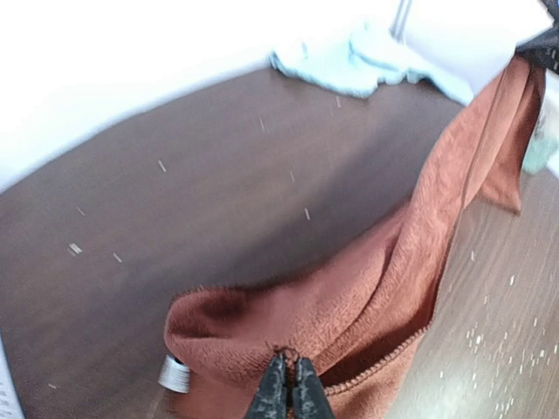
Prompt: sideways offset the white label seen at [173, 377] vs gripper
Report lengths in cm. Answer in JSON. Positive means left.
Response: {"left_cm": 9.6}

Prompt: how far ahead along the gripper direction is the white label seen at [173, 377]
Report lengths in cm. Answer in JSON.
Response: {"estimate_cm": 7.0}

